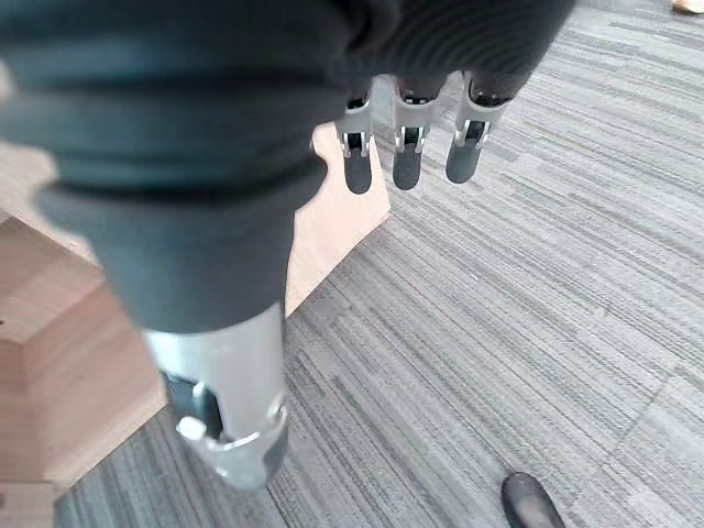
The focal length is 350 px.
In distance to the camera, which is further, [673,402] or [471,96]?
[673,402]

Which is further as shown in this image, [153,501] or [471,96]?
[153,501]

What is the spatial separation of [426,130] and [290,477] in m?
0.571

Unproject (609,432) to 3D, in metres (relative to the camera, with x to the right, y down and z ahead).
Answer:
(0.395, 0.217, 0.502)

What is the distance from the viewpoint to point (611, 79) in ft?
2.847

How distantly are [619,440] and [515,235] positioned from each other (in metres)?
0.375

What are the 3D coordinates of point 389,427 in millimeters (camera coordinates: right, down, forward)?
(88, 234, 561)

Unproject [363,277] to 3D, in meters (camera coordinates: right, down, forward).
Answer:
(0.058, -0.009, 0.712)

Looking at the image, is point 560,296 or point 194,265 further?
point 560,296

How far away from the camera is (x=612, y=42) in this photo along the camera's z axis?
943 millimetres

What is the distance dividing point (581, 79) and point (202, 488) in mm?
1247

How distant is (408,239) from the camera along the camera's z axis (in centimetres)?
73.9

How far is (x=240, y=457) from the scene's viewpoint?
84mm

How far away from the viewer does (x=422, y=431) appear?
21.64 inches

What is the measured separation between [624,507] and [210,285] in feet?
2.094

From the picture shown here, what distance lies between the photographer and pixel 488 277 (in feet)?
2.154

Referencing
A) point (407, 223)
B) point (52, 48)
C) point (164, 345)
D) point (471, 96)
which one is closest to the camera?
point (52, 48)

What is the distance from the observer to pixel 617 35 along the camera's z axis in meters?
0.954

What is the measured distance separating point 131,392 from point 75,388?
11.6 cm

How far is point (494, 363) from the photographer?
1.897 feet

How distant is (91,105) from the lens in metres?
0.050

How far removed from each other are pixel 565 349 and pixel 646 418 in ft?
0.434

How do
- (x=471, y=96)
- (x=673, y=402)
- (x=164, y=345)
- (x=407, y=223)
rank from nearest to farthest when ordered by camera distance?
(x=164, y=345) → (x=471, y=96) → (x=673, y=402) → (x=407, y=223)
